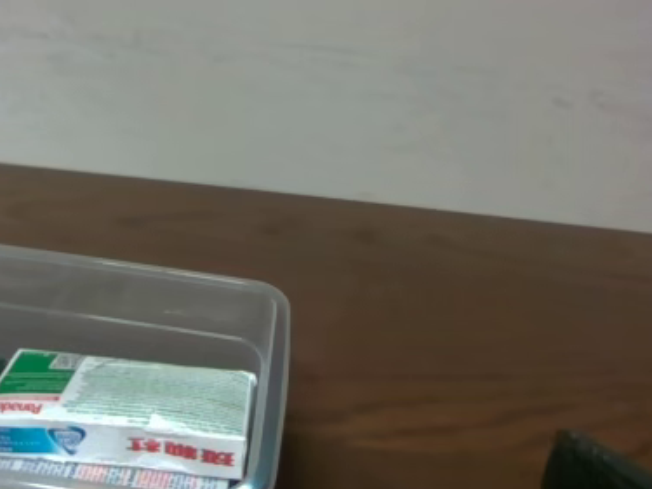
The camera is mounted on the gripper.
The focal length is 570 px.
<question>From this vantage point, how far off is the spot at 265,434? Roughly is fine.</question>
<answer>22 centimeters</answer>
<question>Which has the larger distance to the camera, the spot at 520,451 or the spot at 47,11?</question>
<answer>The spot at 47,11</answer>
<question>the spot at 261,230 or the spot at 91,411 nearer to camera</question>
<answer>The spot at 91,411</answer>
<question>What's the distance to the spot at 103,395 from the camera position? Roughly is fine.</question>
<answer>24 centimeters</answer>
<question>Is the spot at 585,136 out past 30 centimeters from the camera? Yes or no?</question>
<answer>Yes</answer>
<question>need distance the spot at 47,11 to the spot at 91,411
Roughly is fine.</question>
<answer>45 centimeters</answer>
